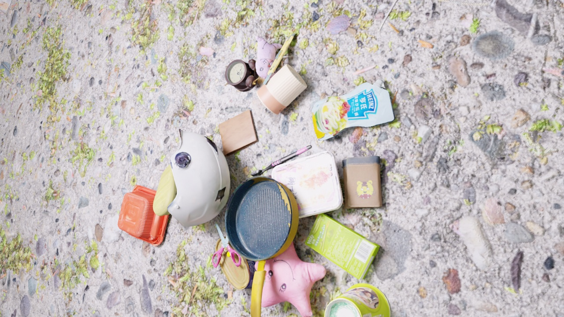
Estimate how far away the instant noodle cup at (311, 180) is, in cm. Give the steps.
Opposite edges: (271, 177), (335, 159)
True size ≈ 15.7 cm
Size in the image = √((335 − 271)² + (177 − 159)²) = 66 px
Focal length ≈ 400 px
Depth = focal length × true size ÷ size in the image = 400 × 15.7 ÷ 66 = 95.2 cm
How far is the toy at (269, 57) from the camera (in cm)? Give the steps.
Opposite edges: (263, 38), (263, 78)
True size ≈ 10.6 cm
Size in the image = 78 − 38 = 40 px
Depth = focal length × true size ÷ size in the image = 400 × 10.6 ÷ 40 = 106.0 cm
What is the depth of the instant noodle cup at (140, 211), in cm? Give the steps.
Opposite edges: (153, 189), (137, 238)
True size ≈ 16.1 cm
Size in the image = √((153 − 137)² + (238 − 189)²) = 52 px
Depth = focal length × true size ÷ size in the image = 400 × 16.1 ÷ 52 = 123.8 cm
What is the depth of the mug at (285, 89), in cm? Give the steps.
Opposite edges: (264, 105), (299, 74)
True size ≈ 12.2 cm
Size in the image = √((299 − 264)² + (105 − 74)²) = 47 px
Depth = focal length × true size ÷ size in the image = 400 × 12.2 ÷ 47 = 103.8 cm
